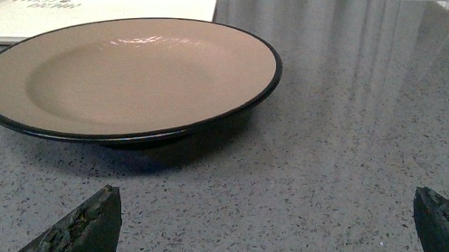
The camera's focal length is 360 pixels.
how far ahead of the gripper tips is the plate located at (x=122, y=71) along its axis
Round it. -> 23 centimeters.
How much left-right adjustment before the fingers are lined up with the plate located at (x=122, y=71)? Round it. -> Left by 11 centimeters.
